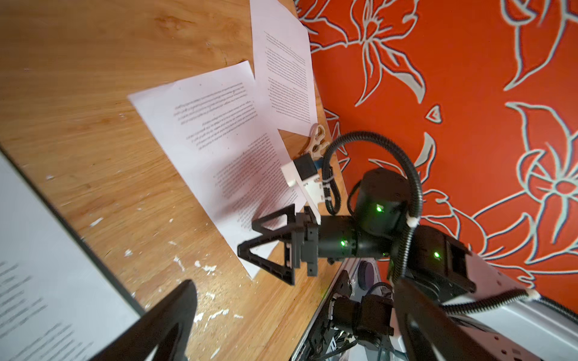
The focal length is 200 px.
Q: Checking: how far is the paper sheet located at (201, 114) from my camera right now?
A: Depth: 11.9 inches.
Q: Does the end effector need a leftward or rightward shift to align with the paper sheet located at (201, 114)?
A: For the paper sheet located at (201, 114), it's left.
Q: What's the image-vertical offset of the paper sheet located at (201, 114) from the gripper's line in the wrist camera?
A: 1.1 inches up in the wrist view.
